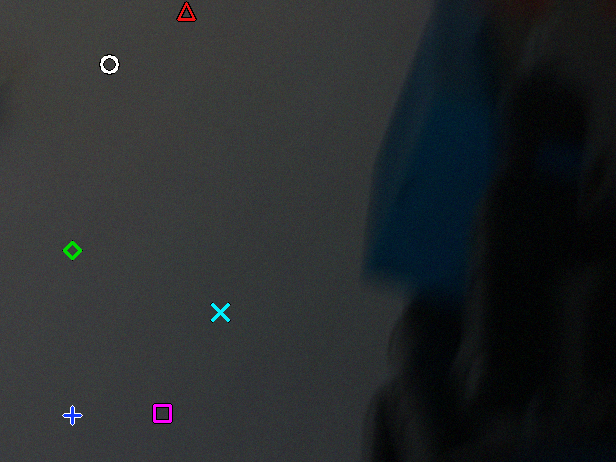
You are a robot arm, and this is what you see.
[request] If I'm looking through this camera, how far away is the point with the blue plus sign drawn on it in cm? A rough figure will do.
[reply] Estimated at 63 cm.
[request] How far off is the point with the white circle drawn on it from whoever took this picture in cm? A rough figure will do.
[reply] The depth is 48 cm.
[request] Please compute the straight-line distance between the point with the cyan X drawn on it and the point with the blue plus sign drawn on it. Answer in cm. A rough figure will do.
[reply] Roughly 13 cm in a straight line.
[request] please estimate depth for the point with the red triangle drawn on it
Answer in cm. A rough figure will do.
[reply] Depth: 46 cm.
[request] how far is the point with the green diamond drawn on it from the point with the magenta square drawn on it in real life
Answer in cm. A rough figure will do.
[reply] I get 12 cm.
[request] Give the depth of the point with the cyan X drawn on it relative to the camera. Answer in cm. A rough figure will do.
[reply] Maybe 56 cm.
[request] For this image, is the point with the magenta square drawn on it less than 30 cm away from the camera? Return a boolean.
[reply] False
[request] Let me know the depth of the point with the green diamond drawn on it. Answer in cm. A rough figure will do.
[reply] Looks like 55 cm.
